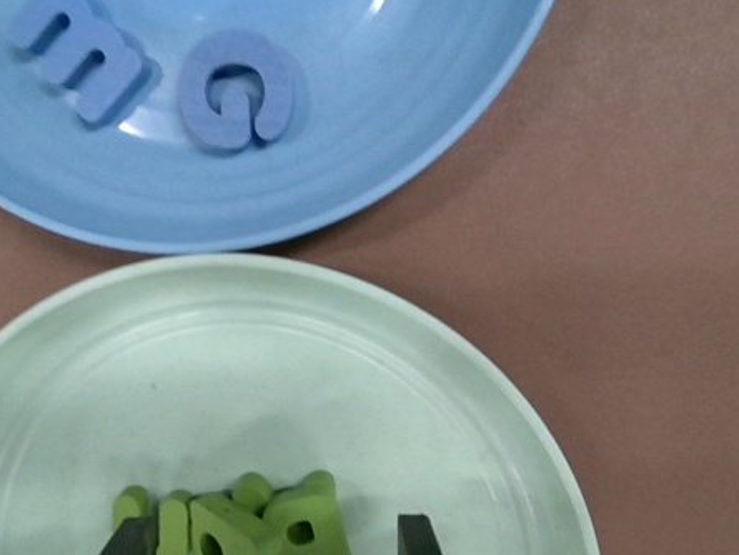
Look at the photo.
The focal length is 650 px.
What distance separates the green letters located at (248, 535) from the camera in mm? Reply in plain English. From the lens, the green letters located at (248, 535) is about 170 mm away.
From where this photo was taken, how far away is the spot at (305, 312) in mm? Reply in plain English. The distance from the camera to the spot at (305, 312) is 177 mm.
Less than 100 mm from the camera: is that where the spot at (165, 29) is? No.
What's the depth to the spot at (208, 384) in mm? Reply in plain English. Seen from the camera, the spot at (208, 384) lies at a depth of 186 mm.
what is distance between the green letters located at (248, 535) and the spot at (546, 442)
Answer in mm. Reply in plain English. The estimated distance from the spot at (546, 442) to the green letters located at (248, 535) is 82 mm.
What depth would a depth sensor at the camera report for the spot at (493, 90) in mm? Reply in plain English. In camera coordinates, the spot at (493, 90) has a depth of 158 mm.
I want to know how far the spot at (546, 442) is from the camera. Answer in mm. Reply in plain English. The camera sees the spot at (546, 442) at a depth of 163 mm.
